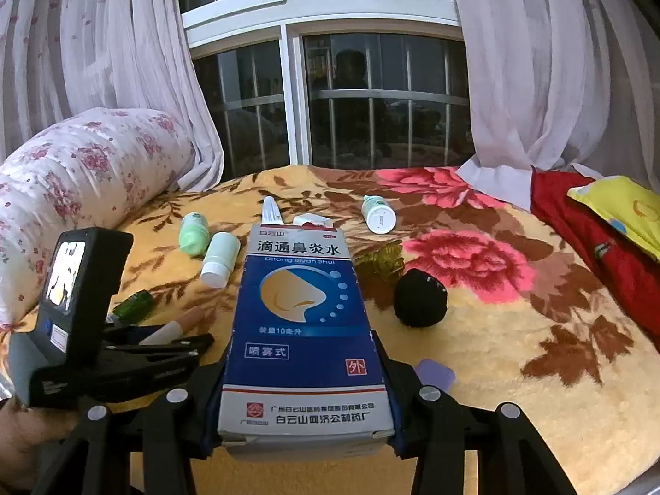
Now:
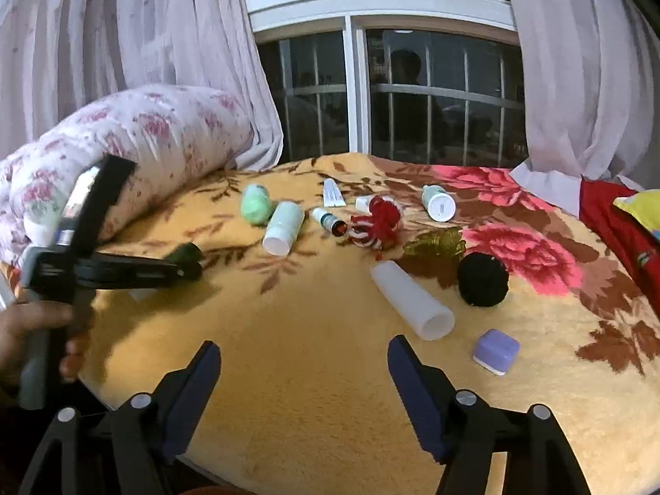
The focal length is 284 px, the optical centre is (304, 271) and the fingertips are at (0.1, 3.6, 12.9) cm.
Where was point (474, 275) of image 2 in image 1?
[409, 299]
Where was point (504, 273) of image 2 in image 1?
[442, 293]
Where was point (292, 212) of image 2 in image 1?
[226, 243]
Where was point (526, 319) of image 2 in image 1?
[468, 336]
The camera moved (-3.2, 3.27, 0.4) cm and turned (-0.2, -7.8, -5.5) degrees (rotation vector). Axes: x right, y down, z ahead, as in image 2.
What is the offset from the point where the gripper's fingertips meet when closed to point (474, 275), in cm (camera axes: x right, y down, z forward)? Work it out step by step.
Same point in image 1: (409, 299)
Lens distortion: noticeable, but triangulation still works here
With the camera's turn undone = (409, 299) rotated by (0.2, 7.8, 5.5) degrees = (452, 312)
Parallax in y = 312 - 275 = 37 px
Pixels from centre = 312 - 271 = 41 px
Depth = (focal length × move down - pixels from centre × move ahead) / parallax = (284 × 3.27 - 41 × 0.4) / 37 = (928.68 - 16.4) / 37 = 912.28 / 37 = 24.7 cm
Right of the camera ≈ 16.9 cm
Down from the camera ≈ 0.3 cm
Offset = (right, down, depth) - fingertips = (16.9, 0.3, 24.7) - (0.1, 3.6, 12.9) = (16.8, -3.3, 11.8) cm
Would the fingertips close on that exact spot? no
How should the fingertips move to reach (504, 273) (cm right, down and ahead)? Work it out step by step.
Same point in image 1: (442, 293)
Lens distortion: too large to triangulate
Estimated depth ≈ 22.1 cm
Right of the camera ≈ 19.1 cm
Down from the camera ≈ 0.1 cm
Offset = (right, down, depth) - fingertips = (19.1, 0.1, 22.1) - (0.1, 3.6, 12.9) = (19.0, -3.5, 9.2) cm
Would the fingertips close on that exact spot? no
